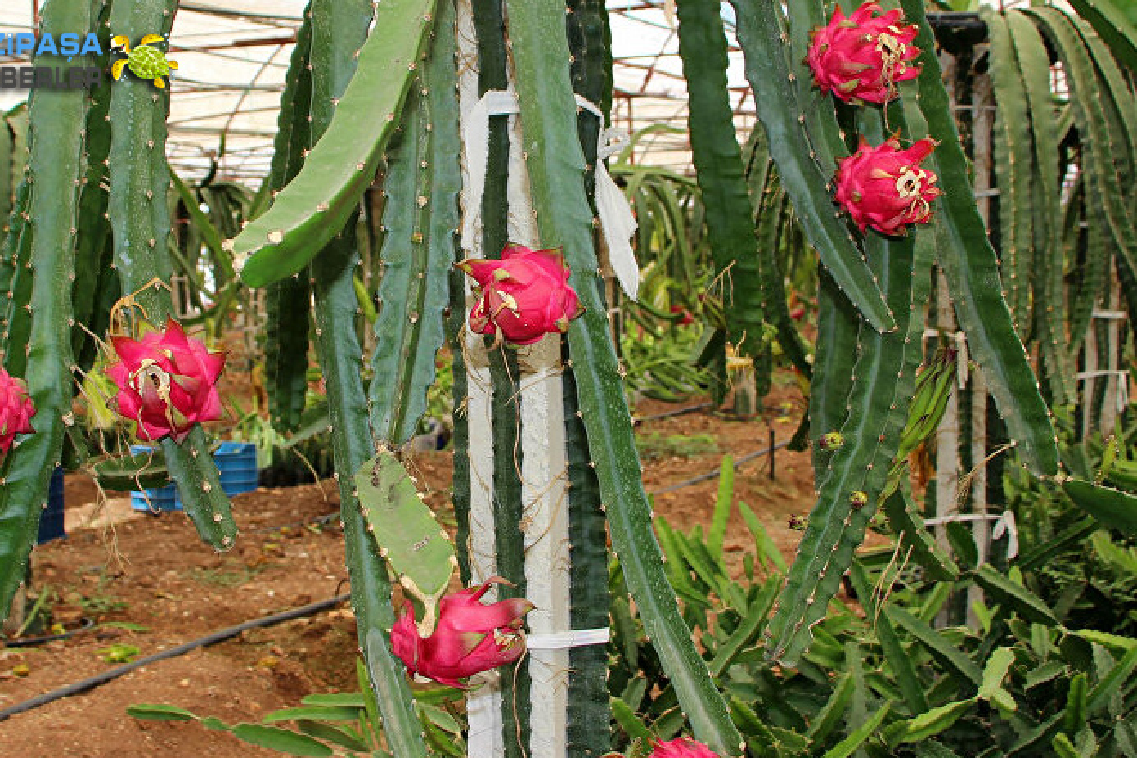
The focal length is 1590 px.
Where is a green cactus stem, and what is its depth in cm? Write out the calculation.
Location: (858, 439)
Edge pixels: (794, 660), (877, 125)
Apparent size = √((877 − 794)² + (660 − 125)²) = 541 px
Real size ≈ 57.6 cm
Depth = focal length × real size ÷ apparent size = 1590 × 57.6 ÷ 541 = 169.3 cm
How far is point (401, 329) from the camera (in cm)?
149.7
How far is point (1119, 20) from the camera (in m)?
1.94
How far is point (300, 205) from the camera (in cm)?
136.8
